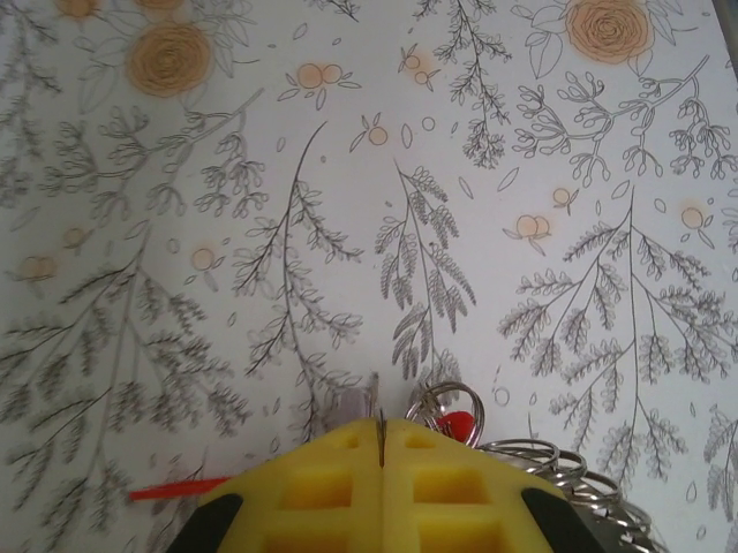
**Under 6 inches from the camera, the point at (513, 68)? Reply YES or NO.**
NO

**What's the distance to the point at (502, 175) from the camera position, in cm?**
Depth: 18.9 centimeters.

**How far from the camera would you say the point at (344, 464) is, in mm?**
That's 72 millimeters.

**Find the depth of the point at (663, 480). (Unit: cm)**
Roughly 16.2 centimeters from the viewpoint.

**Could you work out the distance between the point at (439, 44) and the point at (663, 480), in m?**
My estimate is 0.200 meters.

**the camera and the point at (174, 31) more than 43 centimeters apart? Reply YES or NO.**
NO

